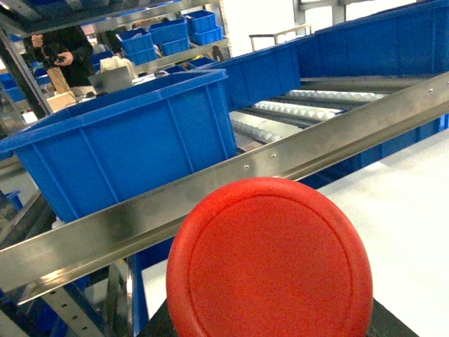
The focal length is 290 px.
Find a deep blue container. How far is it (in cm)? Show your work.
Location: (134, 147)
Opposite edges: (33, 179), (226, 103)
Size in pixels = sqrt((226 - 33)**2 + (179 - 103)**2) = 207 px
Actual size ~ 32.6 cm
Distance = focal length * actual size / size in pixels = 290 * 32.6 / 207 = 45.7 cm
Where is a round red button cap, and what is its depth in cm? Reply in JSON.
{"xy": [270, 260], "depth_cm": 7.0}
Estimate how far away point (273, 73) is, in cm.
100.7
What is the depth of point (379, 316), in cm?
6.3
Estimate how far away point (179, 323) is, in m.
0.061
